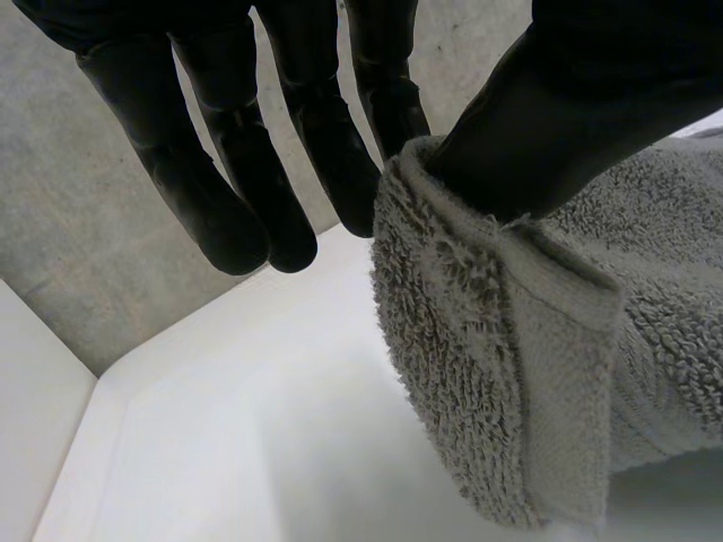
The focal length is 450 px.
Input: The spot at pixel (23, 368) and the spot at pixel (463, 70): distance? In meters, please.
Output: About 0.708 m apart.
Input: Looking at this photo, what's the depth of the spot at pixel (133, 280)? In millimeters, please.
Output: Depth: 608 mm.
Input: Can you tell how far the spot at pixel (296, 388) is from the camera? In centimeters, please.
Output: Somewhere near 36.6 cm.
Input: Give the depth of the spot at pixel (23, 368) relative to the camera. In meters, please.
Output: Looks like 0.489 m.
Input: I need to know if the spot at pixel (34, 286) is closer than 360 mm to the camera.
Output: No.
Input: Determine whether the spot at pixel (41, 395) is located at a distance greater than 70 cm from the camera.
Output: No.
